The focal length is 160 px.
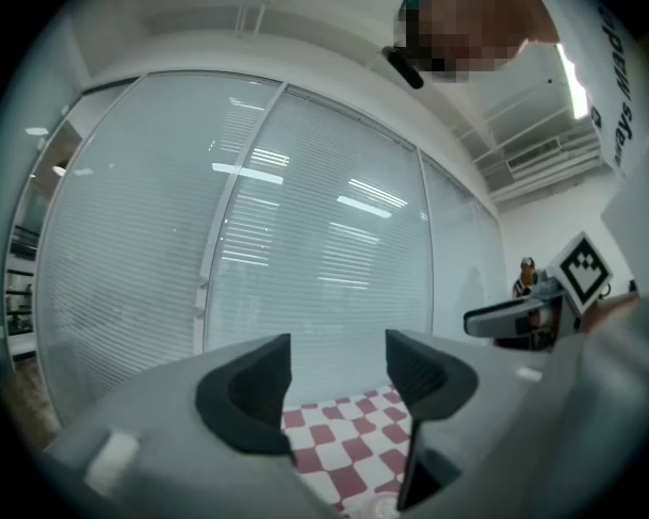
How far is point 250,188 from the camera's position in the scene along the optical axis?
55.7cm

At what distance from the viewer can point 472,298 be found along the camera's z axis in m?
0.985

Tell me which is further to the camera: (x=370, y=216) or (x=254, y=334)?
(x=370, y=216)

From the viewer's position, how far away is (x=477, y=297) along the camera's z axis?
102.9 centimetres

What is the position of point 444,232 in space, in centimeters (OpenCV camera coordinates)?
(83.7, -18.3, 94.3)

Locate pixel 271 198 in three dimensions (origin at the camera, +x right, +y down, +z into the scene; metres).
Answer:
(-0.207, -0.233, 0.582)

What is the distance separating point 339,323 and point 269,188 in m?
0.598

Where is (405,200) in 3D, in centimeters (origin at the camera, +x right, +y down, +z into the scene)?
(47.5, -34.6, 84.6)

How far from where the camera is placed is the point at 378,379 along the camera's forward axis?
1.995 feet

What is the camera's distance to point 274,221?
0.576m

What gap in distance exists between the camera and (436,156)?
3.628 feet

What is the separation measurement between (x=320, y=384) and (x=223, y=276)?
1.731ft

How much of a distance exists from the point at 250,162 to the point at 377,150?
0.749 m

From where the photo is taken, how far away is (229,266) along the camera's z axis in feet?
1.633

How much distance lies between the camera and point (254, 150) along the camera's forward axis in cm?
57.4

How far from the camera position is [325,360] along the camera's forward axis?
55.7 centimetres

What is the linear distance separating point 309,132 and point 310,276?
2.374ft

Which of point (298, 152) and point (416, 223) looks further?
point (416, 223)

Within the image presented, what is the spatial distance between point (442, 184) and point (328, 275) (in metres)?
1.271

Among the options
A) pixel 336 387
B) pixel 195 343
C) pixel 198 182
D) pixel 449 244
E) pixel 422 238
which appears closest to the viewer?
pixel 195 343

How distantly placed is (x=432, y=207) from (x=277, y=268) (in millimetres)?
1048

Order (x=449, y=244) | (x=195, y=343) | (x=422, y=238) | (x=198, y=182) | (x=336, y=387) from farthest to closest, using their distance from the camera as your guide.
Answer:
(x=449, y=244) → (x=422, y=238) → (x=336, y=387) → (x=198, y=182) → (x=195, y=343)
